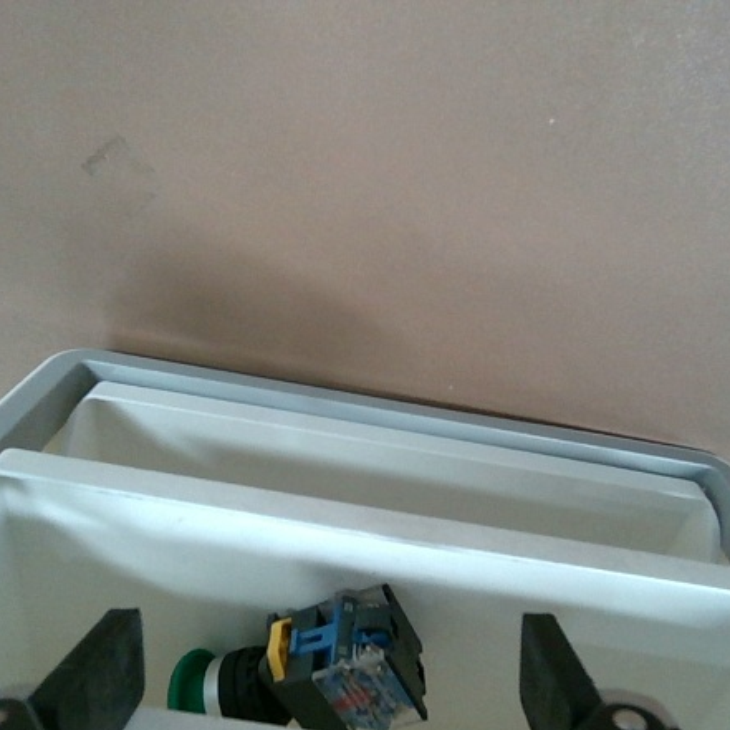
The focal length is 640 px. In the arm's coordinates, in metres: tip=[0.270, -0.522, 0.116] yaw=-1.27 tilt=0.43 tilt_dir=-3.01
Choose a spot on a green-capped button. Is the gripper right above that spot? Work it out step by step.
Green-capped button: pixel (333, 661)
Spot straight below the gripper: (346, 554)
Offset right in the picture ≈ -0.002 m
Offset up in the picture ≈ -0.024 m
Picture right, in the arm's axes = (cos(yaw), sin(yaw)) = (cos(-1.27), sin(-1.27)) = (0.296, -0.955)
Picture up, in the arm's axes = (-sin(yaw), cos(yaw)) = (0.955, 0.296)
Move = offset right · picture right + offset up · picture up = -0.002 · (0.296, -0.955) + (-0.024) · (0.955, 0.296) = (-0.024, -0.005) m
Target = tip + move = (0.270, -0.522) + (-0.024, -0.005) = (0.246, -0.527) m
Distance to move = √((-0.024)² + (-0.005)²) = 0.025 m
Lined up (within 0.02 m)? 0.025 ≥ 0.02, so no
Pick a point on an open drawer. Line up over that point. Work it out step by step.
Open drawer: pixel (384, 436)
Spot straight below the gripper: (346, 554)
Offset right in the picture ≈ 0.008 m
Offset up in the picture ≈ -0.001 m
Picture right, in the arm's axes = (cos(yaw), sin(yaw)) = (cos(-1.27), sin(-1.27)) = (0.296, -0.955)
Picture up, in the arm's axes = (-sin(yaw), cos(yaw)) = (0.955, 0.296)
Move = offset right · picture right + offset up · picture up = 0.008 · (0.296, -0.955) + (-0.001) · (0.955, 0.296) = (0.001, -0.008) m
Target = tip + move = (0.270, -0.522) + (0.001, -0.008) = (0.271, -0.530) m
Distance to move = √(0.001² + (-0.008)²) = 0.008 m
Already lined up (within 0.02 m)? 0.008 < 0.02, so yes
